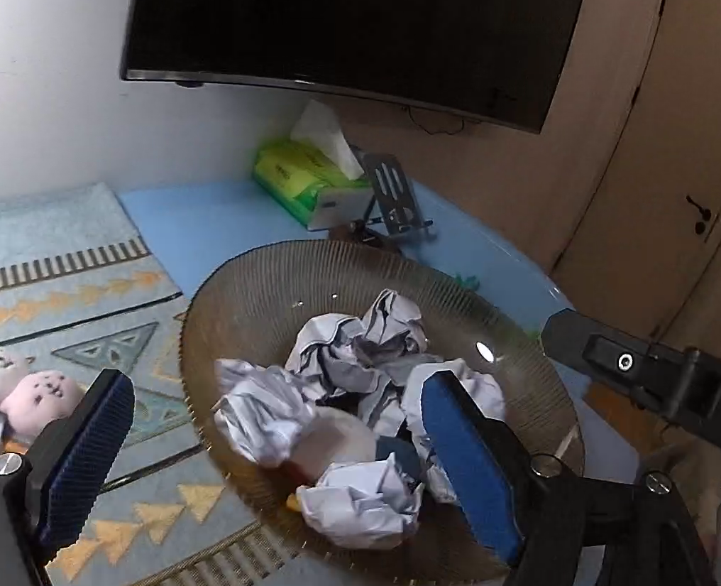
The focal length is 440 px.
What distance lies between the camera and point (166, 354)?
0.912 ft

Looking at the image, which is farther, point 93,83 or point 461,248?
point 461,248

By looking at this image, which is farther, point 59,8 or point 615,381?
point 59,8

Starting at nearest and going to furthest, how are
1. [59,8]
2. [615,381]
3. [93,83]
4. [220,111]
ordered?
[615,381] < [59,8] < [93,83] < [220,111]

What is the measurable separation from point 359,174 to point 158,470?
0.386 meters

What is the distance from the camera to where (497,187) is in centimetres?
116.2

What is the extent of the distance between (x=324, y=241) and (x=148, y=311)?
14.4cm

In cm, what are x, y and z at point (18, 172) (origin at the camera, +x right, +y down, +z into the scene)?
(-31.7, -11.0, 30.6)

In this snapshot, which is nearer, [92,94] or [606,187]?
[92,94]

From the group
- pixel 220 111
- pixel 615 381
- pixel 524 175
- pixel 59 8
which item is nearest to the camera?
pixel 615 381

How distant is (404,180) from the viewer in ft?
1.562

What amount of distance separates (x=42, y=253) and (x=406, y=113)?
575mm

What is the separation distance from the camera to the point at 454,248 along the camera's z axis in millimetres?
483

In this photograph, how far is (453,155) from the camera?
2.873 ft

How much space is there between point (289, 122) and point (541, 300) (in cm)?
37.1

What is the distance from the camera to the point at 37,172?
0.321 meters

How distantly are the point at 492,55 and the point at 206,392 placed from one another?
0.637 m

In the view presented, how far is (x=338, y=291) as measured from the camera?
1.081ft

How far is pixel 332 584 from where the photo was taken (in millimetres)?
198

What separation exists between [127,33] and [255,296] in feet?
0.689

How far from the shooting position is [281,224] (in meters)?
0.477

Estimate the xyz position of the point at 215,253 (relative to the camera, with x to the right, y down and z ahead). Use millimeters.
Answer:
(-134, -36, 387)

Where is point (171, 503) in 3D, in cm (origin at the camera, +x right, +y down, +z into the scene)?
(-9.6, 11.6, 20.0)
